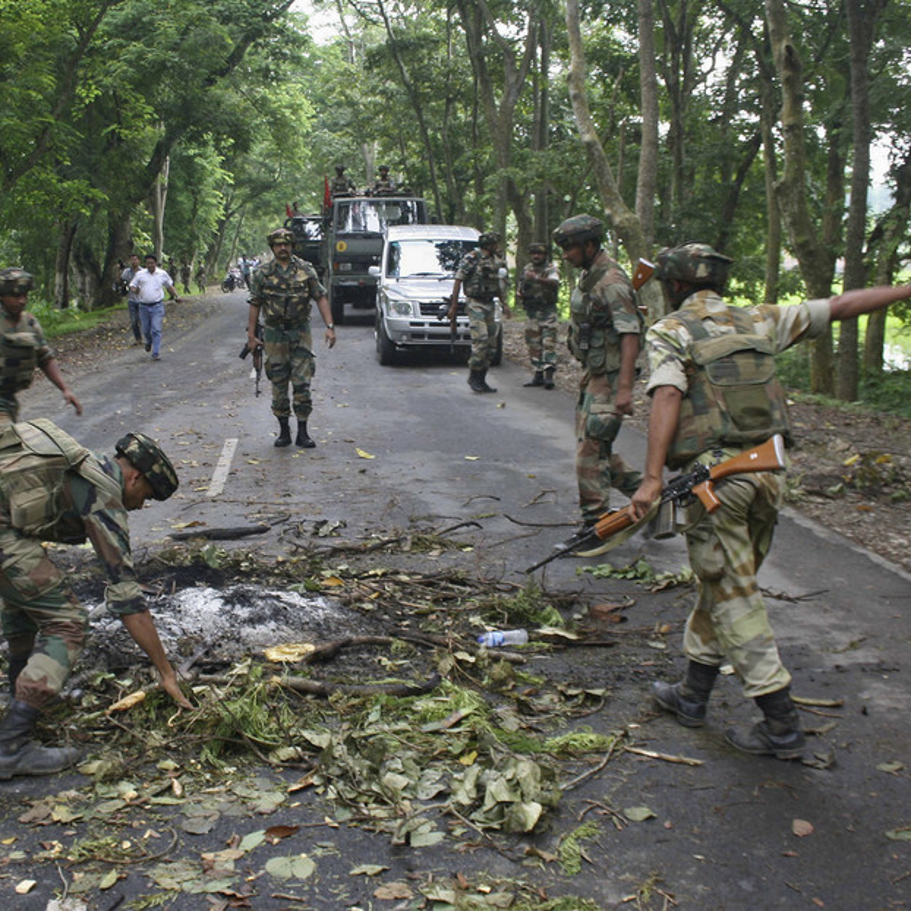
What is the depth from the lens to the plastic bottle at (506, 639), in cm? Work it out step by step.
Edges: (477, 640), (529, 636)
Actual size across the view ≈ 25.3 cm
Size in pixels = sqrt((529 - 477)^2 + (640 - 636)^2) = 52 px
Focal length ≈ 1050 px
Distance from the camera = focal length * actual size / size in pixels = 1050 * 25.3 / 52 = 510.9 cm
